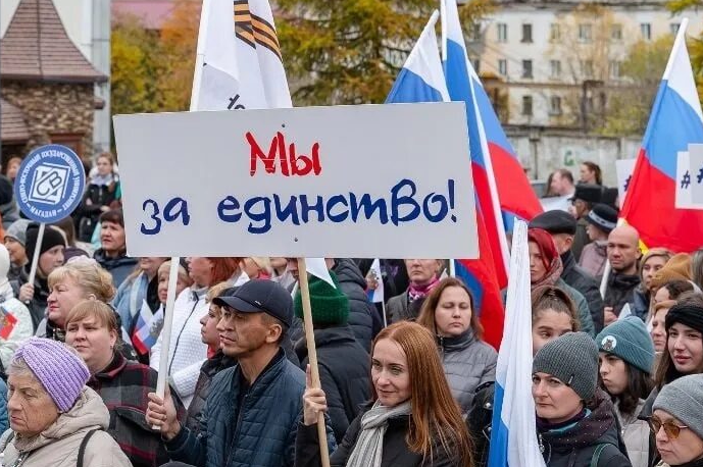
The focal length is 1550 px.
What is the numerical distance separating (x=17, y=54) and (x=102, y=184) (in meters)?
15.9

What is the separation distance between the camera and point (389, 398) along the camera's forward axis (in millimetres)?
5396

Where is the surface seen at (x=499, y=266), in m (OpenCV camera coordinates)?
(0.86, 0.19, 9.03)

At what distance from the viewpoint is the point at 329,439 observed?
605 cm

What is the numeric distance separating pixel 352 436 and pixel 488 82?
6321 centimetres

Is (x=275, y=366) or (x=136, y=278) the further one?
(x=136, y=278)

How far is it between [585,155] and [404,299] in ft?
162

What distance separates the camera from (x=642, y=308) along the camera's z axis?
972 centimetres

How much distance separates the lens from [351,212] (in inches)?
217

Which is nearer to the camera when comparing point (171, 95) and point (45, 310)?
point (45, 310)

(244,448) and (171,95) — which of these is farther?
(171,95)

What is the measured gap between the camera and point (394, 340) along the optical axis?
17.8 ft

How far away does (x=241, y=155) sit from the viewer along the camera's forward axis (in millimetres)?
5644

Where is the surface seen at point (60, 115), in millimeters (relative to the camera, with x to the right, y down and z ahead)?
(-7191, -2912, 38649)

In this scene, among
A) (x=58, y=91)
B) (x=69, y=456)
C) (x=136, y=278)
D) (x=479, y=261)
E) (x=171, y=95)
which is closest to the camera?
(x=69, y=456)

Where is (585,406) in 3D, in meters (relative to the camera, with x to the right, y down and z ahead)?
(0.85, 0.63, 5.61)

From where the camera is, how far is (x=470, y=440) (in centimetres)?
544

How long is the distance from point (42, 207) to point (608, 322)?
4.14 meters

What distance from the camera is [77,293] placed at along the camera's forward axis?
7.87 metres

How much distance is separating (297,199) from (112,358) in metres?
1.33

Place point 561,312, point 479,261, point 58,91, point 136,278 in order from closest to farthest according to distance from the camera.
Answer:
point 561,312 < point 479,261 < point 136,278 < point 58,91

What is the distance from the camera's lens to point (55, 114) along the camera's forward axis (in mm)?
38559

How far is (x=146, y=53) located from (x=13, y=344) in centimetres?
6326
